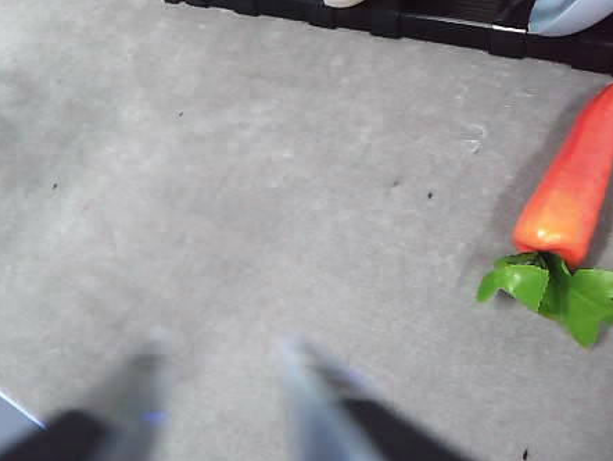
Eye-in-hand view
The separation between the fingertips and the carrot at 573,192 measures 0.30m.
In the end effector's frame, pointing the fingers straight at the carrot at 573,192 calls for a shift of 0.20m right and 0.04m down.
